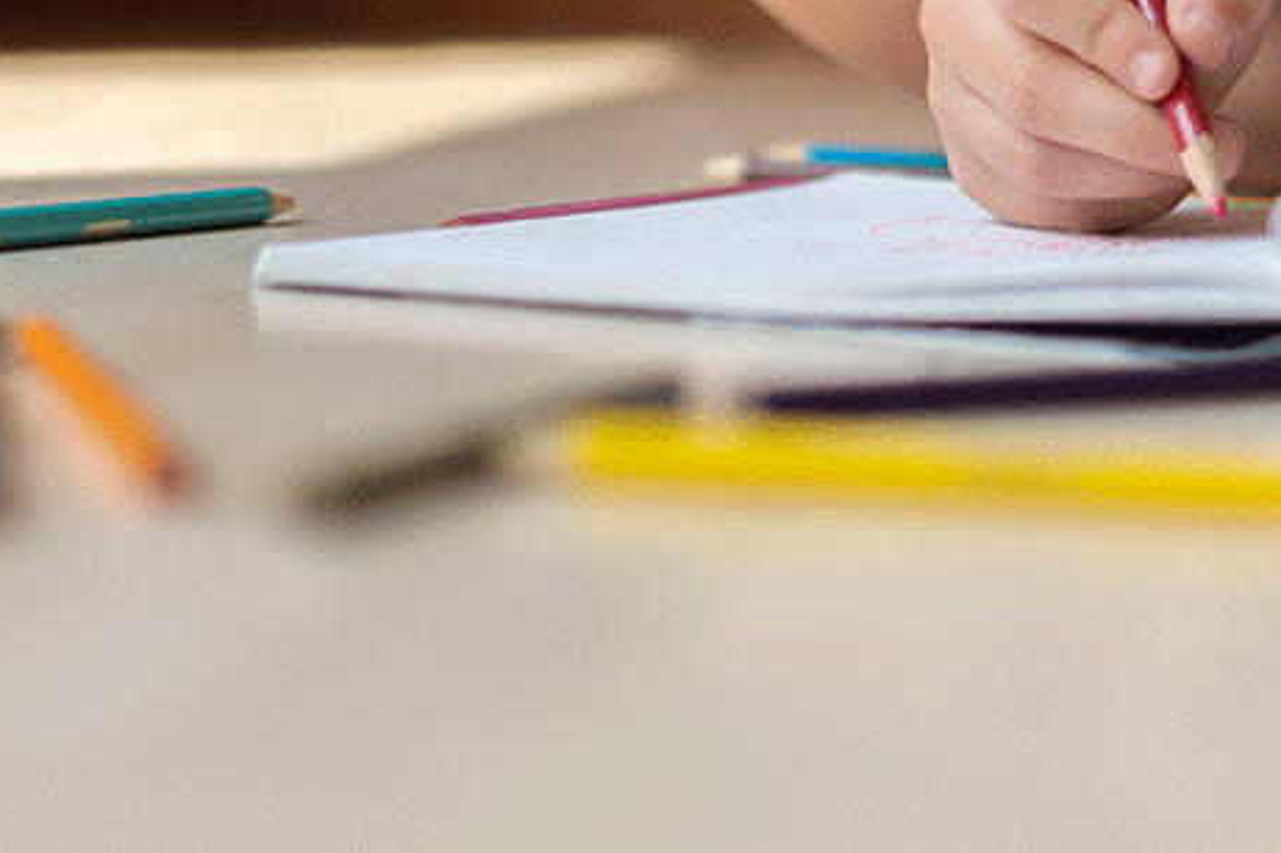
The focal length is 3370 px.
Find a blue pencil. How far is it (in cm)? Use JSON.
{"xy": [821, 162], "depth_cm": 72.2}
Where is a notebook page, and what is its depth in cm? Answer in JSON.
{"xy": [815, 265], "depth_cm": 52.9}
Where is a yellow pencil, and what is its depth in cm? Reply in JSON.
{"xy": [1168, 482], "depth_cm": 41.6}
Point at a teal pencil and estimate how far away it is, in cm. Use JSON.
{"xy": [20, 226], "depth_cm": 58.8}
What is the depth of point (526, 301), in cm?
52.7
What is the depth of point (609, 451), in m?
0.421
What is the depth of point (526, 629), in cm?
39.1
